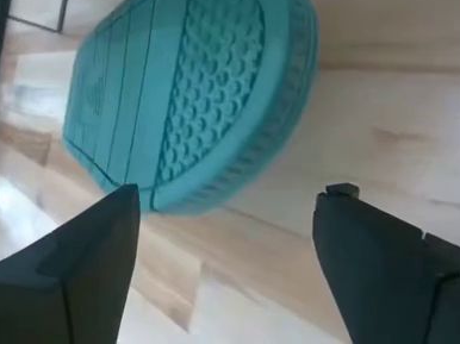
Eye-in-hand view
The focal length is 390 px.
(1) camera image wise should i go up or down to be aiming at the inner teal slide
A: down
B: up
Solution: B: up
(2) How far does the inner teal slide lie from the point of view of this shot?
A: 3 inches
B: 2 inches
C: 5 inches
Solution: C: 5 inches
